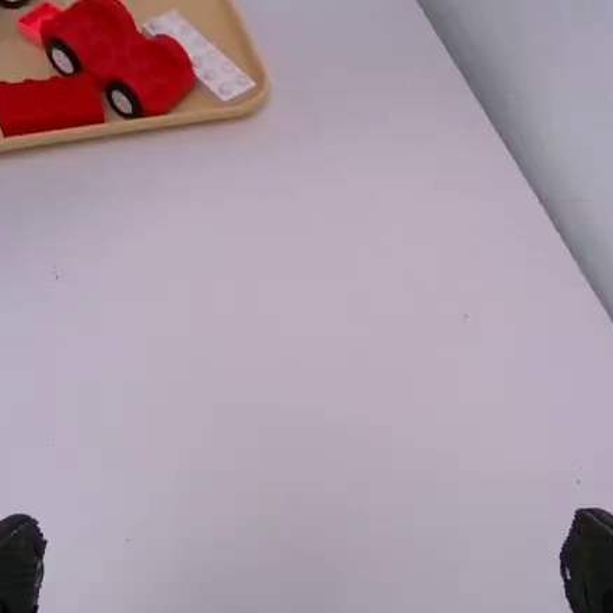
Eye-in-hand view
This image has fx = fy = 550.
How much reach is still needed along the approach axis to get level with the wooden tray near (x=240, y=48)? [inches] Around 16.3 inches to go.
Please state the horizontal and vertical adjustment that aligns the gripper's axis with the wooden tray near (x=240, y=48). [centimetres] Shift 5.3 centimetres left and 9.4 centimetres up.
